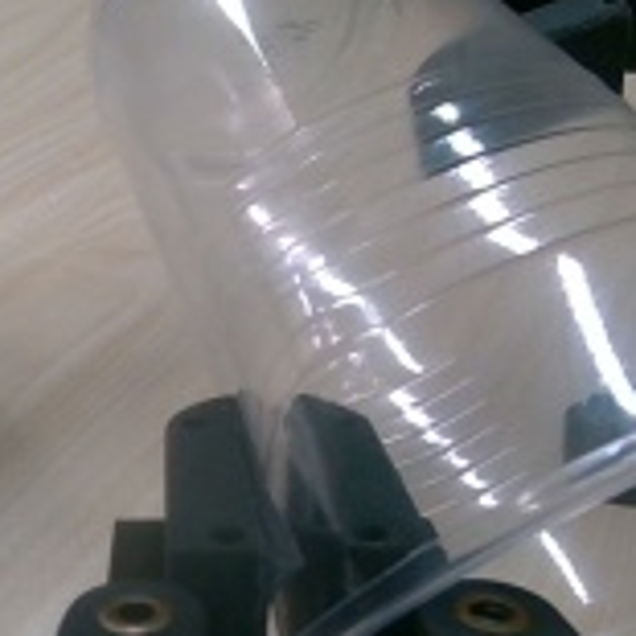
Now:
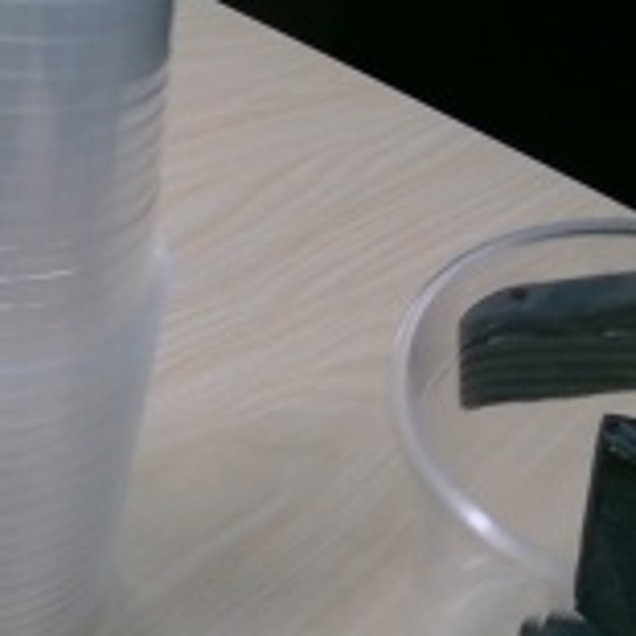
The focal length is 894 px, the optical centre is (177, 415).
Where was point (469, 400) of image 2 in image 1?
hidden
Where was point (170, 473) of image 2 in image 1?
[25, 292]
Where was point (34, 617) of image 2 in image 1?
out of view
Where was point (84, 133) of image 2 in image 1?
out of view
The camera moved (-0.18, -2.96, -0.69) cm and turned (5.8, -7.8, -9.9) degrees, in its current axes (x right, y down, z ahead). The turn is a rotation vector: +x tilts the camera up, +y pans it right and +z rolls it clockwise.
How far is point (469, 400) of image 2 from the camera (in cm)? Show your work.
Match in image 1: hidden, so can't triangulate
Depth: about 16.8 cm
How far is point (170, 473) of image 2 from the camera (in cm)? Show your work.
Match in image 1: (25, 292)
Lens distortion: small
Without the rotation = (25, 292) rotated by (-5.8, 7.8, 9.9) degrees = (164, 371)
Disparity in y = 371 - 473 = -102 px
Pixels from centre = 371 - 415 = -44 px
Depth = (focal length * move down - pixels from centre * move ahead) / disparity = (894 * (-2.96) - (-44) * (-0.69)) / (-102) = (-2646.24 - 30.36) / (-102) = -2676.6 / (-102) = 26.2 cm
